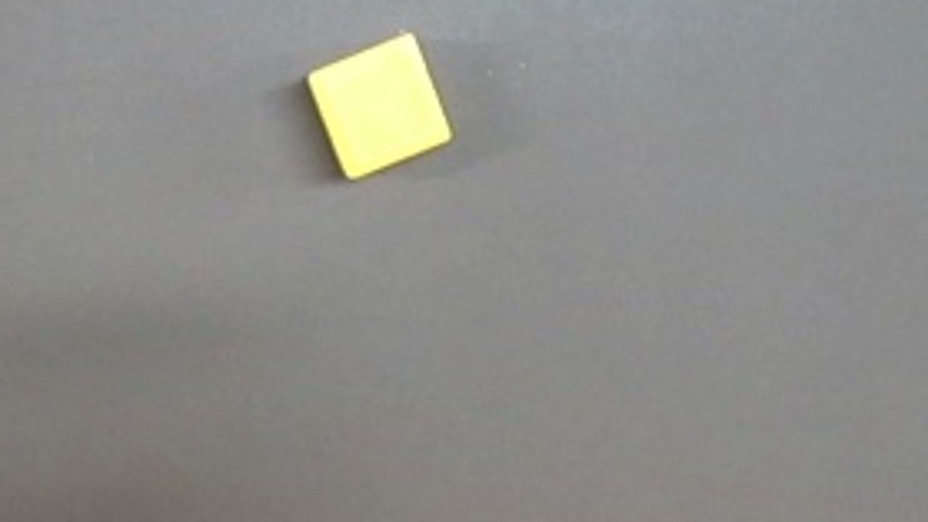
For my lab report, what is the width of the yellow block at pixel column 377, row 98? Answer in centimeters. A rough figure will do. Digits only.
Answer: 5
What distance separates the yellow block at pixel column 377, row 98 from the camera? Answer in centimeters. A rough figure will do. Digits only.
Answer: 56
